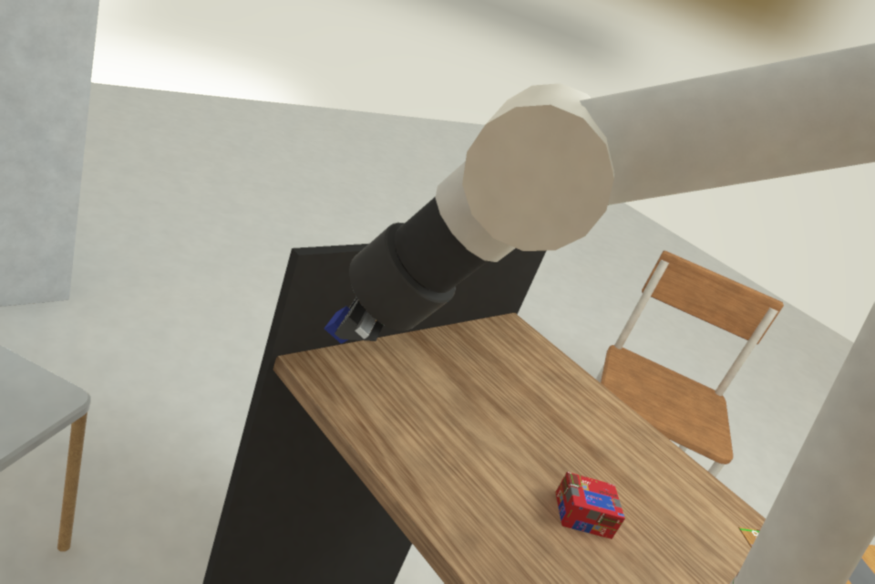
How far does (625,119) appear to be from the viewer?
16.91 inches

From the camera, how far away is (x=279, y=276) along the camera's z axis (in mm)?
3038

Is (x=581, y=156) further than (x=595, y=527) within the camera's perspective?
No

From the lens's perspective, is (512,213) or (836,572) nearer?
(512,213)

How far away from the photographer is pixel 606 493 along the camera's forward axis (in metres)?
0.967

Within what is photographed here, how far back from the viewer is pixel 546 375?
1.273 m

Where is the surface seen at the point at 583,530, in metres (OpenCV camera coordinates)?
(0.200, 0.326, 0.945)

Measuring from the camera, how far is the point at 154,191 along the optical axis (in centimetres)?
332.7

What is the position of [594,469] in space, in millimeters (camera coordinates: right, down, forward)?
(245, 276, 1077)

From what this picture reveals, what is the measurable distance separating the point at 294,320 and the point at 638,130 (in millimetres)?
711

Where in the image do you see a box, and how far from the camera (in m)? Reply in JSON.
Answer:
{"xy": [589, 505], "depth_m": 0.931}

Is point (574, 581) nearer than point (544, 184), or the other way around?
point (544, 184)

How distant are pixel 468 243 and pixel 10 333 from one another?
2199 millimetres

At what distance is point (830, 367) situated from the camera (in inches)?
169.65

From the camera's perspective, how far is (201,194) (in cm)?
346.1

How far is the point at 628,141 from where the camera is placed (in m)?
0.427

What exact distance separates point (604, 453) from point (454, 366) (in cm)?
28.6

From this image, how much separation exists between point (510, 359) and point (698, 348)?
293.3 cm
